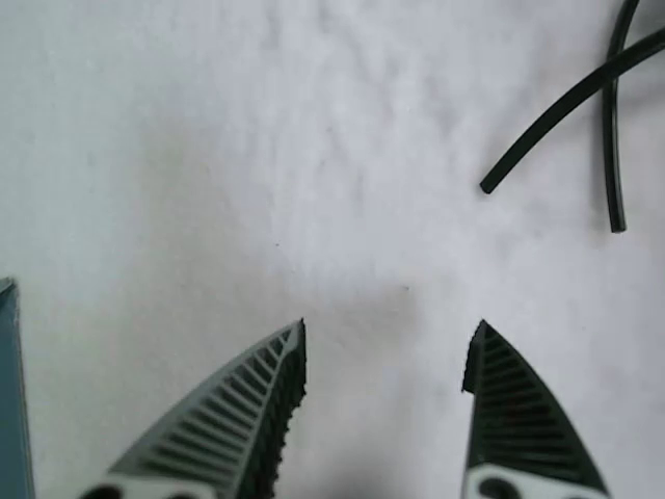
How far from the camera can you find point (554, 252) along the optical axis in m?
0.133

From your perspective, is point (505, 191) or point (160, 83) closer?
point (505, 191)

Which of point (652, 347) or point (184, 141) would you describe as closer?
point (652, 347)

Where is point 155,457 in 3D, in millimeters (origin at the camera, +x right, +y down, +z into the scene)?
(-27, 34, 76)

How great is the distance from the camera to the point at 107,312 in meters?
0.169

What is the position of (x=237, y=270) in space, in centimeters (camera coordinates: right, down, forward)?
(-2.8, 0.9, 15.7)

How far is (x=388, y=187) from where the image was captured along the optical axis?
14.5 centimetres

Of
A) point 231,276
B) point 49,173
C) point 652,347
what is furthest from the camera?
point 49,173

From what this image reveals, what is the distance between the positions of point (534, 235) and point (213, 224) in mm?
100

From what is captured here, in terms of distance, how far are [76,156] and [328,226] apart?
10.0 centimetres

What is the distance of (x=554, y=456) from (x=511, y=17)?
0.118 metres

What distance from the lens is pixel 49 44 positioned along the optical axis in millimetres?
180

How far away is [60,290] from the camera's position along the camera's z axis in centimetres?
17.5

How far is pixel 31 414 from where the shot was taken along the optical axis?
6.90 inches

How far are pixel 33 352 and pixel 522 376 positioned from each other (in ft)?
0.555

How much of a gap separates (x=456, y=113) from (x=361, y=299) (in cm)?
6.3

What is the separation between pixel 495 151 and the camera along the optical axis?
138 millimetres

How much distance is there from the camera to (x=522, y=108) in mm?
136

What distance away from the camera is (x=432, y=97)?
14.3 cm

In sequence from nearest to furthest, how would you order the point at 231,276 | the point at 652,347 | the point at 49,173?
the point at 652,347 → the point at 231,276 → the point at 49,173

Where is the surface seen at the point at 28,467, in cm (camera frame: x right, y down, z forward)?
(-10.7, 8.1, 17.2)

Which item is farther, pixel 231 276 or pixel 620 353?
pixel 231 276

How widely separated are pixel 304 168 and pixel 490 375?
86 millimetres
